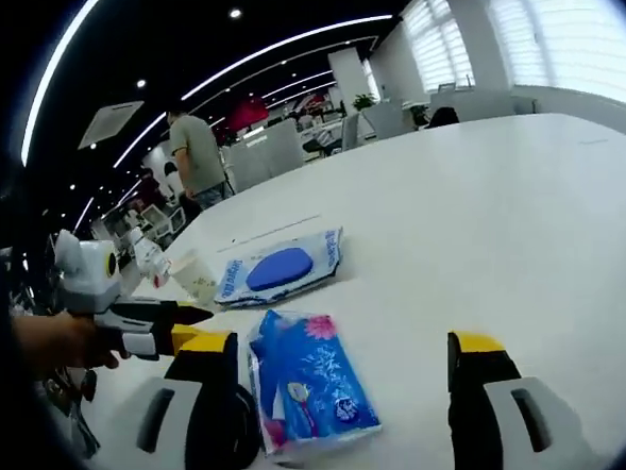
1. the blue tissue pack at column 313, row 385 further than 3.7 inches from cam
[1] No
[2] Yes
2
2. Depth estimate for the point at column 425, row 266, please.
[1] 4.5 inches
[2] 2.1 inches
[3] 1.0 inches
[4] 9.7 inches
4
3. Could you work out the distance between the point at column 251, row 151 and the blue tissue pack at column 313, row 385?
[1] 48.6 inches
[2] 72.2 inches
1
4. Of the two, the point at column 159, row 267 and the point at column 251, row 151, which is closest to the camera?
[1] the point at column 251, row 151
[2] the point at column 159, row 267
2
